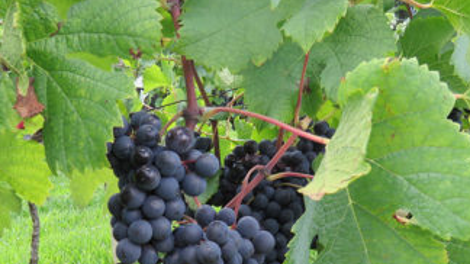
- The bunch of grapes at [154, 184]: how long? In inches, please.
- About 3 inches.
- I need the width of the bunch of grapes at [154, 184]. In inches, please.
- About 2 inches.
